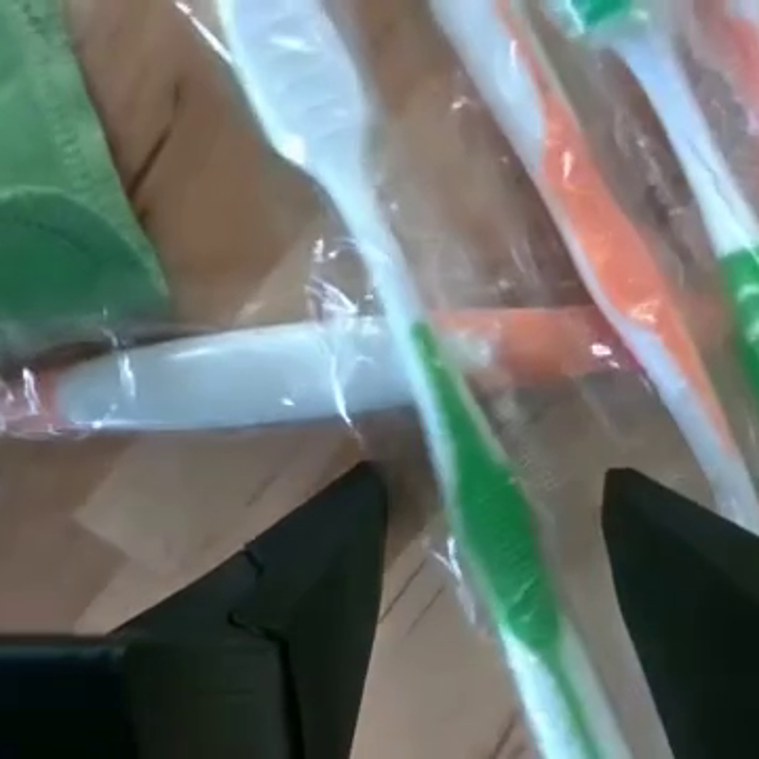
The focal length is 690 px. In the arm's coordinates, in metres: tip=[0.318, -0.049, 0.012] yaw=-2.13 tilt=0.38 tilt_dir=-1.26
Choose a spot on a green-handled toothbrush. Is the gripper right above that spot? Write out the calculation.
Green-handled toothbrush: at (475, 475)
Where the gripper would land: (491, 504)
Gap right in the image ≈ -0.008 m
Gap up in the image ≈ 0.008 m
Image right, in the arm's axes = (cos(yaw), sin(yaw)) = (cos(-2.13), sin(-2.13)) = (-0.531, -0.848)
Image up, in the arm's axes = (-sin(yaw), cos(yaw)) = (0.848, -0.531)
Move = gap right × image right + gap up × image up = -0.008 × (-0.531, -0.848) + 0.008 × (0.848, -0.531) = (0.011, 0.003) m
Target = tip + move = (0.318, -0.049) + (0.011, 0.003) = (0.329, -0.046) m
Distance to move = √(0.011² + 0.003²) = 0.011 m
Lined up (within 0.02 m)? 0.011 < 0.02, so yes
